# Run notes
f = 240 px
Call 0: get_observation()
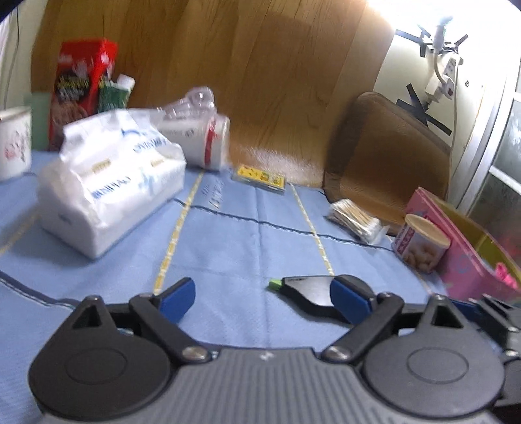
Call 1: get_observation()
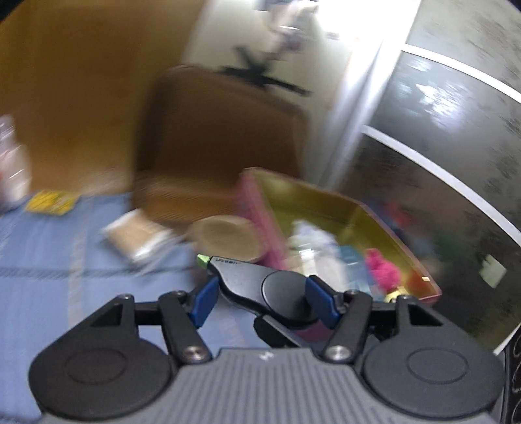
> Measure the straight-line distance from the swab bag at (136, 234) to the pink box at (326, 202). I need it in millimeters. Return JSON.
{"answer_mm": 392}
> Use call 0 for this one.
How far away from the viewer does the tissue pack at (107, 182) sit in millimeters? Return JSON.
{"answer_mm": 162}
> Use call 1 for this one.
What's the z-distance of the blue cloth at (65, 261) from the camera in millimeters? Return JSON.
{"answer_mm": 201}
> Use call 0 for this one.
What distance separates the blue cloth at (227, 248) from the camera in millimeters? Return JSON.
{"answer_mm": 220}
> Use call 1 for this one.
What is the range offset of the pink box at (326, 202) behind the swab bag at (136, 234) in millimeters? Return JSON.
{"answer_mm": 263}
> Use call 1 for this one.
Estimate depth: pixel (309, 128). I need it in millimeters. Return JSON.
{"answer_mm": 597}
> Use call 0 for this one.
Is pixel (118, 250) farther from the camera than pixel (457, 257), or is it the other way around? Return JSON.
{"answer": "pixel (457, 257)"}
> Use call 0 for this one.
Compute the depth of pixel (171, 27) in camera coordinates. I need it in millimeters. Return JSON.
{"answer_mm": 307}
